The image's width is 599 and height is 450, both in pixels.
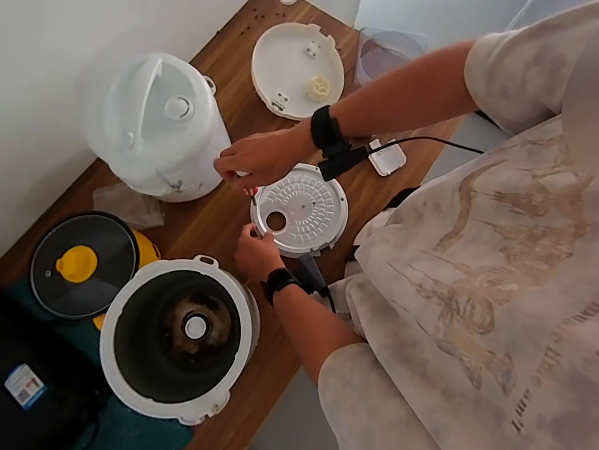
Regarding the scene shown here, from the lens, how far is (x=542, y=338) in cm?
18.5

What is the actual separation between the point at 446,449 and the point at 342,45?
0.825 meters

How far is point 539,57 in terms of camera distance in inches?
10.54

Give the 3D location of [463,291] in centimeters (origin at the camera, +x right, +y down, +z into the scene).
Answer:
(11.9, 4.7, 23.4)

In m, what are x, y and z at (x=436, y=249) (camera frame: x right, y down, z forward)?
(0.133, 0.023, 0.312)

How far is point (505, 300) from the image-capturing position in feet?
0.683

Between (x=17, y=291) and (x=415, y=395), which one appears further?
(x=17, y=291)

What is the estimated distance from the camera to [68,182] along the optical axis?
2.224 ft

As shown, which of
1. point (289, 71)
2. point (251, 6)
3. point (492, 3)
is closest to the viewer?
point (289, 71)

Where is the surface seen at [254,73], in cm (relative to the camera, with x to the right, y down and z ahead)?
(-9.8, -32.8, 68.1)

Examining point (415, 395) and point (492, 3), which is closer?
point (415, 395)

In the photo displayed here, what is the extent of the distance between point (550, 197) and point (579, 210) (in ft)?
0.067

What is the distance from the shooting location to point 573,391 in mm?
170

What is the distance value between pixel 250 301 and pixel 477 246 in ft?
1.413

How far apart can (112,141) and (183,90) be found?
0.444 ft

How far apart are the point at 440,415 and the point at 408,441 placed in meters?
0.040

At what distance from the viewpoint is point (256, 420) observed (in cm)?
61.8

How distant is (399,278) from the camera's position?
0.294 metres

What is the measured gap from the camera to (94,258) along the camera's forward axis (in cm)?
51.1

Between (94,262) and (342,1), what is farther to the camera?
(342,1)

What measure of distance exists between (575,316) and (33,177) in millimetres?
810

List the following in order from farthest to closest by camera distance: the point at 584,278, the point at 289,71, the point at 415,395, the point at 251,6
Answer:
the point at 251,6, the point at 289,71, the point at 415,395, the point at 584,278

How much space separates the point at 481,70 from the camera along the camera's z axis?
31.2cm
